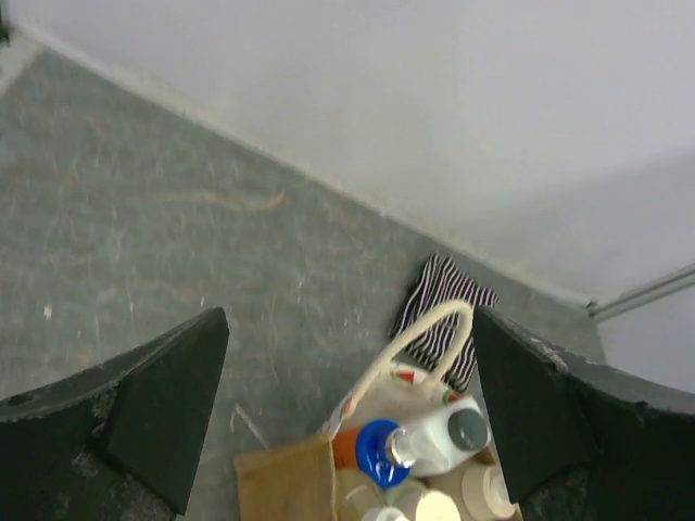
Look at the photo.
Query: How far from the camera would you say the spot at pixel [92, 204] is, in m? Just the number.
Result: 0.466
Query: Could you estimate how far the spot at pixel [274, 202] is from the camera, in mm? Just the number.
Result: 606
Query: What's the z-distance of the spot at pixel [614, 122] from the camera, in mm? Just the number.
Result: 578
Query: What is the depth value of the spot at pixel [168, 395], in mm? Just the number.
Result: 104
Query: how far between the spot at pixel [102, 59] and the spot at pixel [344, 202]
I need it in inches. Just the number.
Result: 15.1
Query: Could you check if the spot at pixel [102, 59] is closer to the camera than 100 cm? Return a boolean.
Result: True
